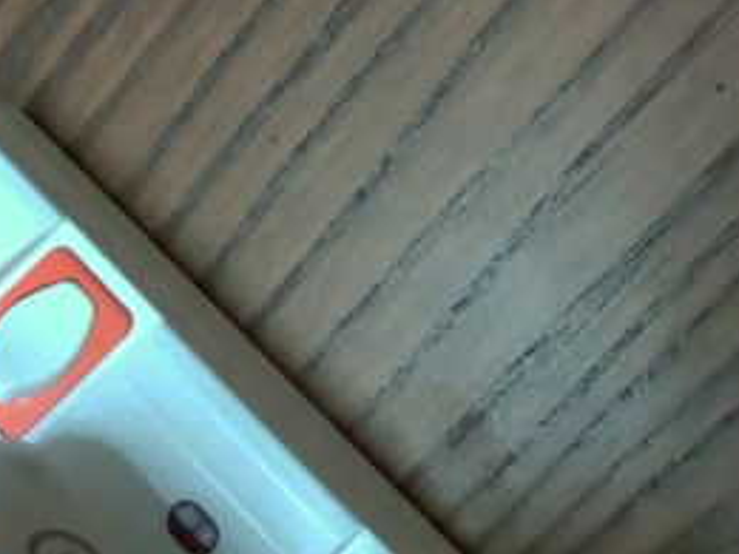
- Camera distance of point (x=413, y=299)?
A) 3.1 centimeters
B) 12.1 centimeters
C) 24.0 centimeters
D) 6.1 centimeters
- B
- Quick sanity check: point (x=430, y=277) more than 30 centimeters out from the camera?
A) Yes
B) No
- B
- Give the 3D distance separating point (x=413, y=299) and point (x=723, y=154).
A) 4.0 centimeters
B) 0.5 centimeters
C) 2.0 centimeters
D) 1.0 centimeters
- A
- How far is point (x=723, y=154) from where the picture was taken?
A) 6.5 centimeters
B) 18.6 centimeters
C) 11.0 centimeters
- C
- How far does point (x=399, y=316) lie from the point of view of this shot?
A) 22.0 centimeters
B) 12.2 centimeters
- B
- distance camera point (x=703, y=467)
A) 10.9 centimeters
B) 19.3 centimeters
C) 6.2 centimeters
- A
